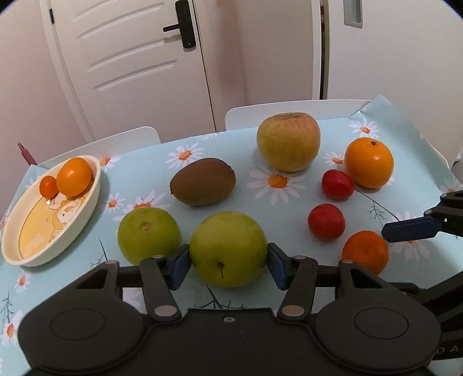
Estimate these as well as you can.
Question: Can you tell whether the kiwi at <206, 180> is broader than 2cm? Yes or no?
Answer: Yes.

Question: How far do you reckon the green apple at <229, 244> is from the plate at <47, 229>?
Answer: My estimate is 26.0cm.

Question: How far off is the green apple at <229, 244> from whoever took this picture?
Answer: About 12.4cm from the camera.

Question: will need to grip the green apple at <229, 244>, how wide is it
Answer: About 4.9cm across.

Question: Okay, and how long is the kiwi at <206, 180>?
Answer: I'd say 6.4cm.

